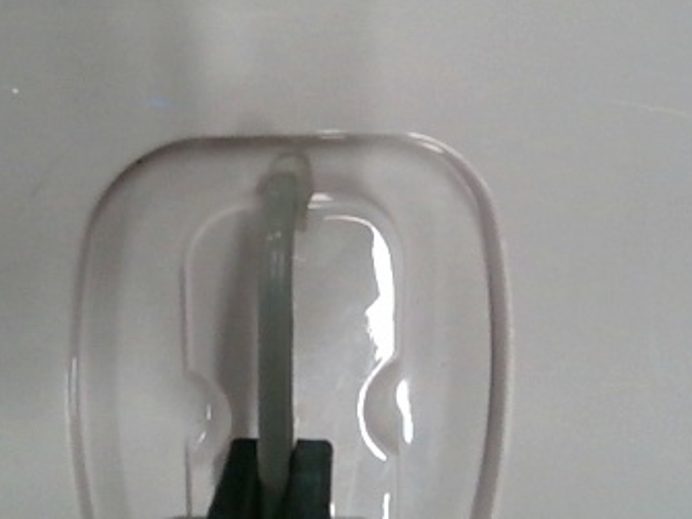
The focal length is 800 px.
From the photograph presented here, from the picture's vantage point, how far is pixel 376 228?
6.91 inches

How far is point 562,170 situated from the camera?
0.183 m

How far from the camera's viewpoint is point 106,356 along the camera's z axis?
174mm

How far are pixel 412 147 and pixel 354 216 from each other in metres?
0.019

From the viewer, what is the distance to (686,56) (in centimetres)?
18.1

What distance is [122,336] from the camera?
0.173 meters

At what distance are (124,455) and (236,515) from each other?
2.21 inches

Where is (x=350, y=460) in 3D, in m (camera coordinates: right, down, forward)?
(0.001, 0.046, 0.190)

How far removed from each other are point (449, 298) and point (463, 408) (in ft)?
0.091

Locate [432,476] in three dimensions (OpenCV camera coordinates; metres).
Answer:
(0.021, 0.051, 0.195)

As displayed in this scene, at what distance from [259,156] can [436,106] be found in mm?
40

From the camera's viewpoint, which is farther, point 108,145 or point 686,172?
point 686,172

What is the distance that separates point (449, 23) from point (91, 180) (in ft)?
0.269

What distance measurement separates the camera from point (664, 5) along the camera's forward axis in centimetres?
17.6

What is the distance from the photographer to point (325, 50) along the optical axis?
0.540 ft

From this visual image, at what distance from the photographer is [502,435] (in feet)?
0.646

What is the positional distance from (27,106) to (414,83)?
0.080 m

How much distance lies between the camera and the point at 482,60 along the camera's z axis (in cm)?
17.2

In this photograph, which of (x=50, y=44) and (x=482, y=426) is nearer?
(x=50, y=44)

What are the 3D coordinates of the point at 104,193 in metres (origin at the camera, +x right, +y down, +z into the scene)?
(-0.051, -0.014, 0.166)
